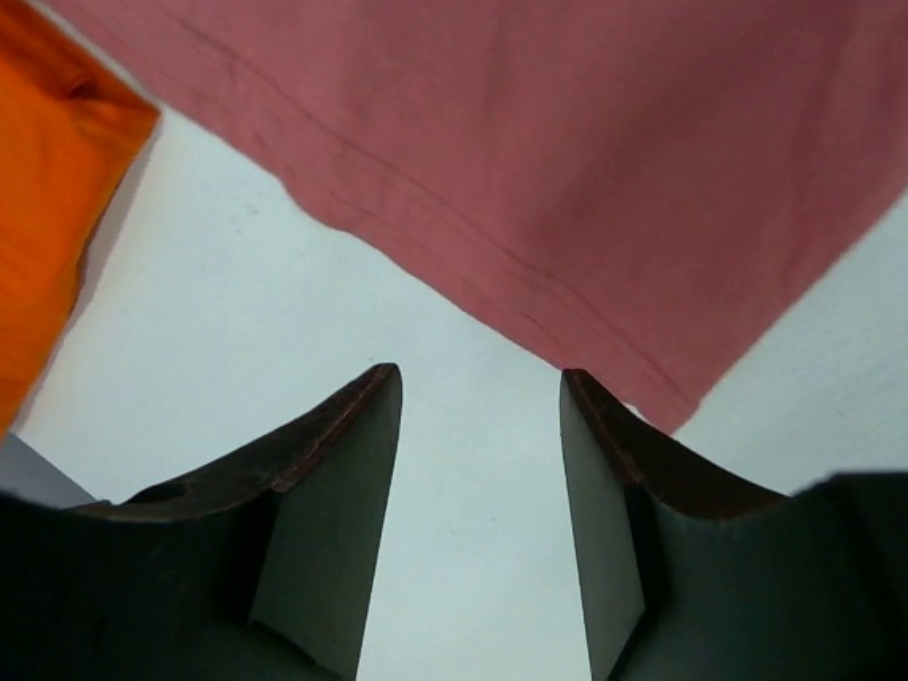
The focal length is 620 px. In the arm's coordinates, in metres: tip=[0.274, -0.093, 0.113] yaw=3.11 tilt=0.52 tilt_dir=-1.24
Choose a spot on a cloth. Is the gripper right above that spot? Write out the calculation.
Cloth: at (620, 131)
Where the gripper would land: (540, 256)
Error right in the picture ≈ 0.027 m
Error up in the picture ≈ 0.047 m
Picture right, in the arm's axes = (cos(yaw), sin(yaw)) = (cos(3.11), sin(3.11)) = (-1.000, 0.032)
Picture up, in the arm's axes = (-sin(yaw), cos(yaw)) = (-0.032, -1.000)
Move = error right · picture right + error up · picture up = 0.027 · (-1.000, 0.032) + 0.047 · (-0.032, -1.000) = (-0.029, -0.046) m
Goal = tip + move = (0.274, -0.093) + (-0.029, -0.046) = (0.245, -0.139) m
Length of the move = √((-0.029)² + (-0.046)²) = 0.054 m
Lined up (within 0.02 m)? 0.054 ≥ 0.02, so no
